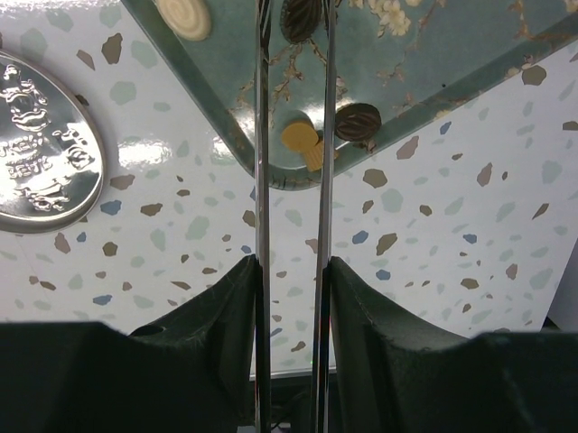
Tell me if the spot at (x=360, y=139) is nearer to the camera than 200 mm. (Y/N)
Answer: N
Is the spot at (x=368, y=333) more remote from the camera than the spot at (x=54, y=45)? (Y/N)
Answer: N
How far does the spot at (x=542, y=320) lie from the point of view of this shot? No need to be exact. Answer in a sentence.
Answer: From the lens, the spot at (x=542, y=320) is about 393 mm away.
